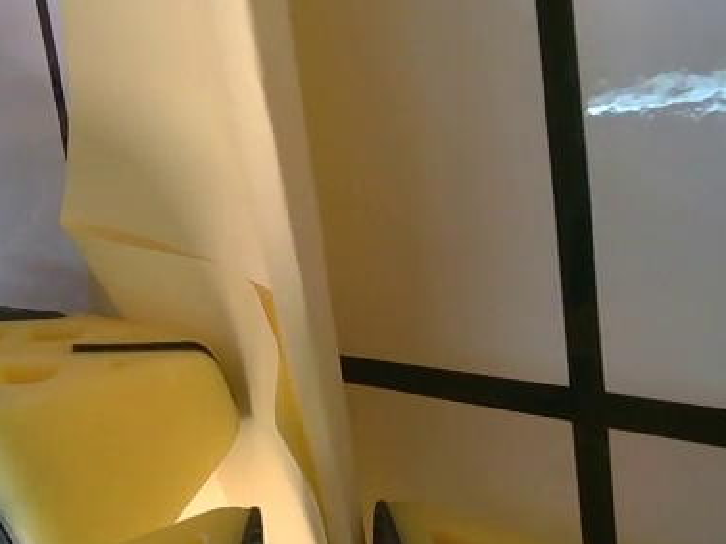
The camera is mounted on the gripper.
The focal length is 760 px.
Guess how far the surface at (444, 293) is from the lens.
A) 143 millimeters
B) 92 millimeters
B)
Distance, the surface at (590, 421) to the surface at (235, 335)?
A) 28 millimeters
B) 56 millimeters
B)
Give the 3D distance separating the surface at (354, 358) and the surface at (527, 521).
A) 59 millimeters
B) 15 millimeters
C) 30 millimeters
C)
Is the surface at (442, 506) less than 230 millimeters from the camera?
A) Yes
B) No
A)
